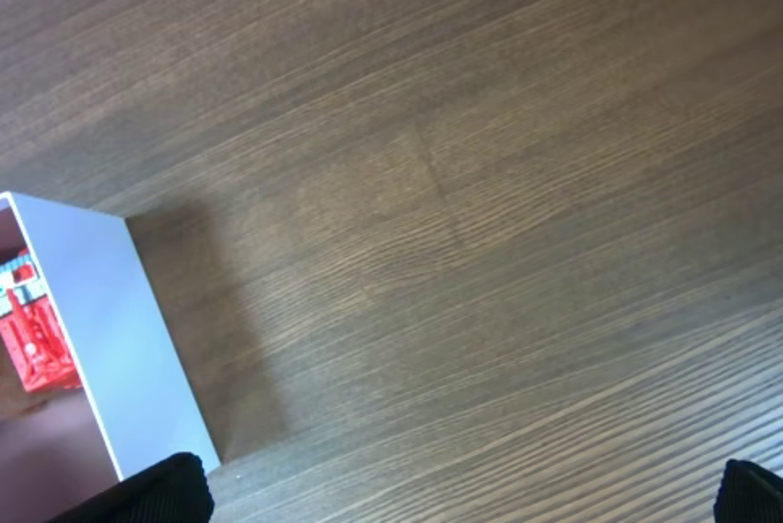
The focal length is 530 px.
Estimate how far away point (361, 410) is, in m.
0.361
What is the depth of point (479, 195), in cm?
36.1
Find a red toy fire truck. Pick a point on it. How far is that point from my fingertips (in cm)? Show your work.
Where the fingertips would meet: at (460, 482), depth: about 9.5 cm
Red toy fire truck: at (15, 284), depth: about 29.9 cm
Forward = object depth - fingertip depth = 29.9 - 9.5 = 20.4 cm
Right of the fingertips: about -25.6 cm
Down from the fingertips: about -3.8 cm
Total distance = sqrt(forward^2 + right^2 + down^2) = sqrt(20.4^2 + (-25.6)^2 + (-3.8)^2) = 33.0 cm
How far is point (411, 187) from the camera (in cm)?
36.4
